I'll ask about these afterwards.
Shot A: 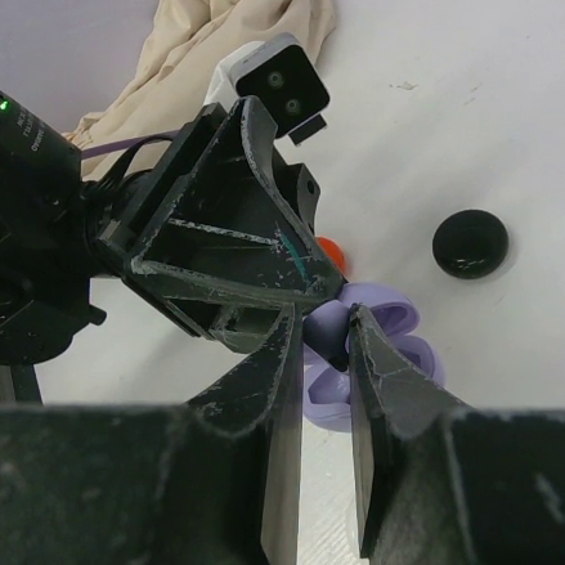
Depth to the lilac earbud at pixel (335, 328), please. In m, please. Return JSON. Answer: {"estimate_m": 0.139}
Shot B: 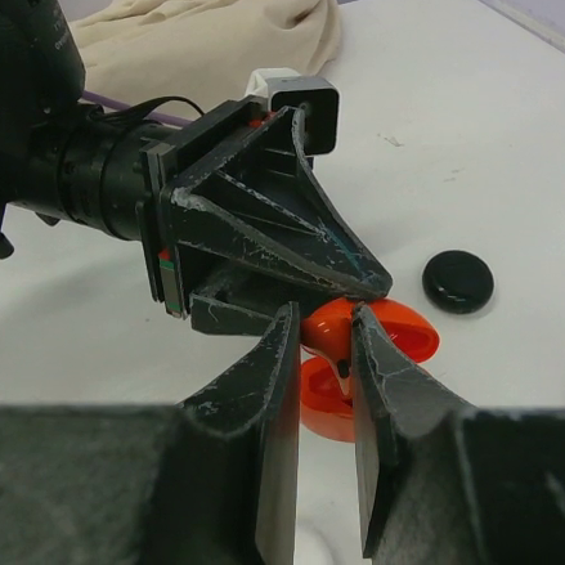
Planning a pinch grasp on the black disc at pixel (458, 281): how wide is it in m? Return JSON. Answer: {"estimate_m": 0.048}
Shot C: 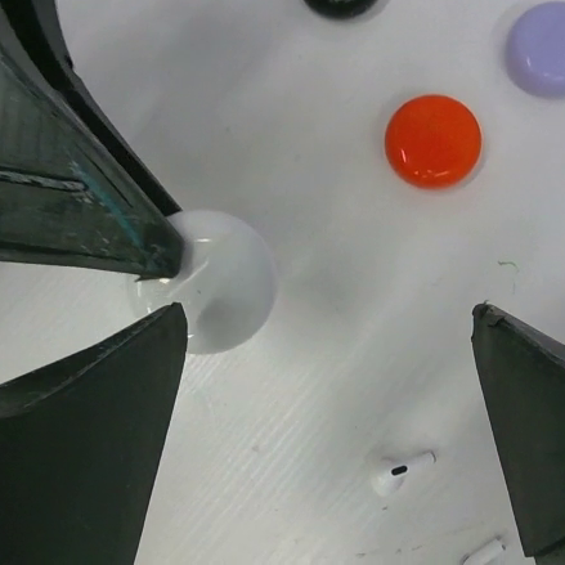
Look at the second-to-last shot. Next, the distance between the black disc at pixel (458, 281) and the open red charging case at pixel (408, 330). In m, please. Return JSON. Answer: {"estimate_m": 0.189}
